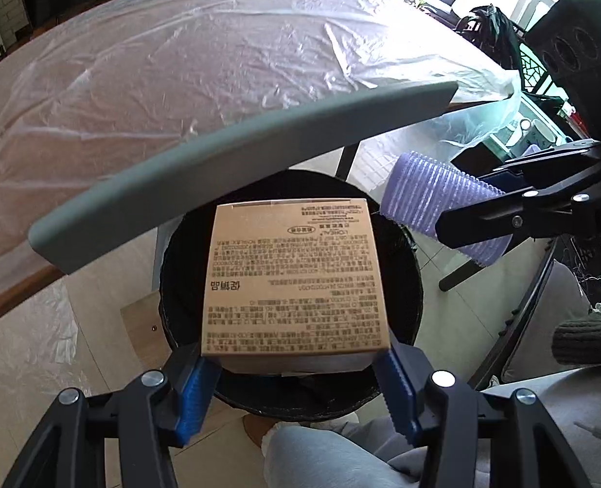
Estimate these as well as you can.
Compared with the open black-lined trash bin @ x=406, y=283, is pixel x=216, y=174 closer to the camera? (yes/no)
Yes.
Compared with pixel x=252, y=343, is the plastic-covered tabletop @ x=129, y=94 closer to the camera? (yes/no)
No.
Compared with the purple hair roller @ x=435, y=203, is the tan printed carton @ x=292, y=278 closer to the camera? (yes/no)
Yes.
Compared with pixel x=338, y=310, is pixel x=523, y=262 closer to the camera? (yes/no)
No.
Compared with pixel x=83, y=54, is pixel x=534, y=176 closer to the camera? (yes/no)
Yes.
